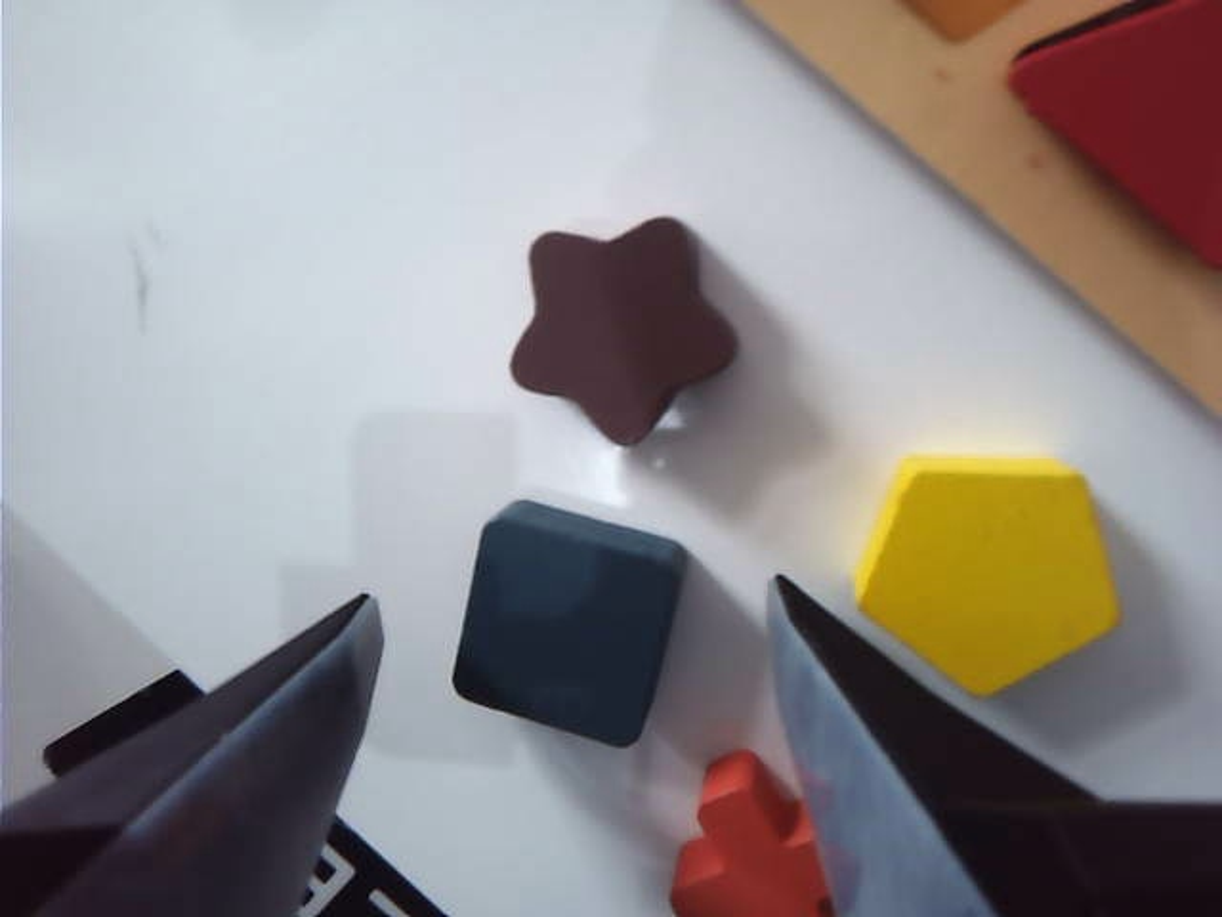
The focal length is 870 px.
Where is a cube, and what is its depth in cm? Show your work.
Pixel: (573, 619)
Edge pixels: (539, 723), (594, 519)
Size in pixels = sqrt((594 - 539)**2 + (723 - 519)**2) = 211 px
Physical size ~ 3.5 cm
Distance = focal length * physical size / size in pixels = 870 * 3.5 / 211 = 14.4 cm
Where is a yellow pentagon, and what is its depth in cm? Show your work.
Pixel: (986, 564)
Edge pixels: (986, 694), (990, 455)
Size in pixels = sqrt((990 - 986)**2 + (694 - 455)**2) = 239 px
Physical size ~ 3.5 cm
Distance = focal length * physical size / size in pixels = 870 * 3.5 / 239 = 12.7 cm
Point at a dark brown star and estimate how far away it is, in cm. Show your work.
Pixel: (625, 323)
Edge pixels: (511, 373), (704, 289)
Size in pixels = sqrt((704 - 511)**2 + (373 - 289)**2) = 210 px
Physical size ~ 3.2 cm
Distance = focal length * physical size / size in pixels = 870 * 3.2 / 210 = 13.3 cm
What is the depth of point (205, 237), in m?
0.155
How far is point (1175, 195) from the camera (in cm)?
10.1
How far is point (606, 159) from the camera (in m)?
0.135
